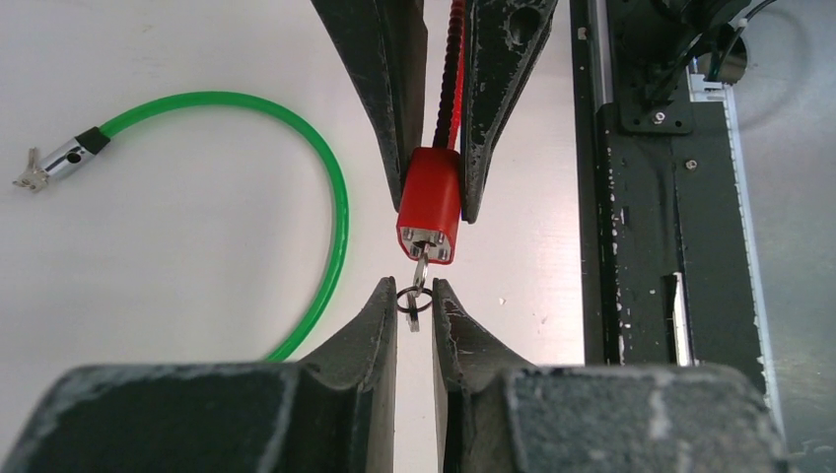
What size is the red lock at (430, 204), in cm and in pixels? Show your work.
Real span ≈ 3.3 cm
Edges: (424, 246), (440, 148)
Span in the image = √((440 - 424)² + (246 - 148)²) = 99 px
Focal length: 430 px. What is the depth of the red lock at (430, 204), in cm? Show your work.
Distance = focal length · real span / span in the image = 430 · 3.3 / 99 = 14.3 cm
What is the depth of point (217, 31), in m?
0.438
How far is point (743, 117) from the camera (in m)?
0.410
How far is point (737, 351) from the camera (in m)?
0.356
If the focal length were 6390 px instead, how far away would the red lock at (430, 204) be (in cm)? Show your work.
Distance = focal length · real span / span in the image = 6390 · 3.3 / 99 = 213.0 cm
